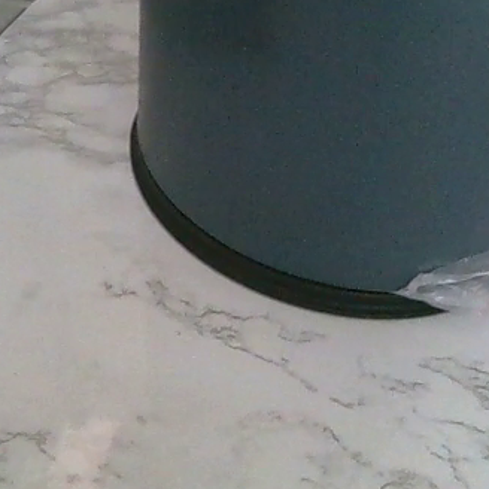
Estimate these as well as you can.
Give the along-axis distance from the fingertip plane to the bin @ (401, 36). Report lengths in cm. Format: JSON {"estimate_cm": 9.8}
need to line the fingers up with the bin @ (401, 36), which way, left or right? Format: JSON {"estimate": "right"}
